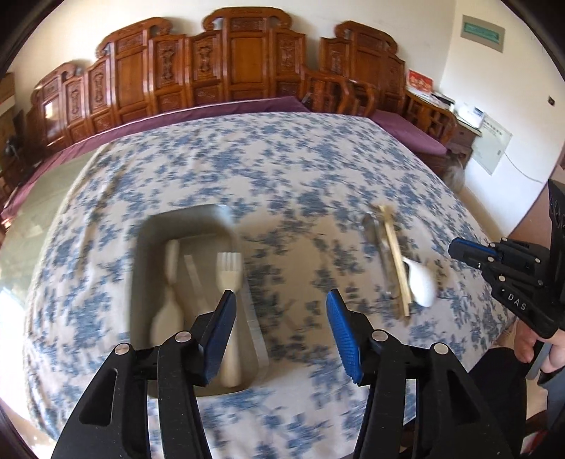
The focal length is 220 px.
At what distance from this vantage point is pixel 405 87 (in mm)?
1152

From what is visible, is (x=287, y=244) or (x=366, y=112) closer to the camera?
(x=287, y=244)

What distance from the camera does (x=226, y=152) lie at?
43.9cm

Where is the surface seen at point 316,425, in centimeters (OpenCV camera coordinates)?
(3.4, 18.3, 15.4)

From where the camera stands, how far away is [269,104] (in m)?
1.01

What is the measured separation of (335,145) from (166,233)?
439 millimetres

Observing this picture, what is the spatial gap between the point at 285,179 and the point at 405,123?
48.92 inches

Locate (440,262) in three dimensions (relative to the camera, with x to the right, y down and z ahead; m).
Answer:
(0.264, 0.036, 0.292)

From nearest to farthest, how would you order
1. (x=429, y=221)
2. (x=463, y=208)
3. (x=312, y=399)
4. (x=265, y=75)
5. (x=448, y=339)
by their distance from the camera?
(x=312, y=399) < (x=448, y=339) < (x=429, y=221) < (x=463, y=208) < (x=265, y=75)

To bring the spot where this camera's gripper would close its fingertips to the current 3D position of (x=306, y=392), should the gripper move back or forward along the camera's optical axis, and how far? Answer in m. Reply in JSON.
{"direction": "forward", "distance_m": 0.047}

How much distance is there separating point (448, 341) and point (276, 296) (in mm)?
249

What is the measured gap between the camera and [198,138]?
0.48 metres

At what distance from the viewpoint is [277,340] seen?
0.696 feet

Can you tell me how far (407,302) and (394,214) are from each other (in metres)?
0.17

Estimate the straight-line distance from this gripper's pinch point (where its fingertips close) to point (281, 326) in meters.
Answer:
0.11

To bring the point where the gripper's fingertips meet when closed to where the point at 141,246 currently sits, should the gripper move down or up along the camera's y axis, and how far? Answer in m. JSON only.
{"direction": "up", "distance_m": 0.027}

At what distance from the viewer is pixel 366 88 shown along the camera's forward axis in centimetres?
71.8

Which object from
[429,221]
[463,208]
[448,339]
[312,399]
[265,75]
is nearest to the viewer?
[312,399]

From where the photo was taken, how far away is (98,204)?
31.0cm

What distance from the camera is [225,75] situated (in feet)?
3.10

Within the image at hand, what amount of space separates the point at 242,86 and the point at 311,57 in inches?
19.38

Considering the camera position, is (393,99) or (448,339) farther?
(393,99)

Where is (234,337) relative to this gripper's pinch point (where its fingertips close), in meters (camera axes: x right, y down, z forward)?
(-0.050, 0.068, 0.080)

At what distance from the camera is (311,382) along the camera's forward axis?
0.18 meters

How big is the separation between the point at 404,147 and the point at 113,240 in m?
0.79

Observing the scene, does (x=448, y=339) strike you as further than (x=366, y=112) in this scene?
No

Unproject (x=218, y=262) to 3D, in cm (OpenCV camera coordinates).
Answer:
(-8.0, 2.8, 26.2)
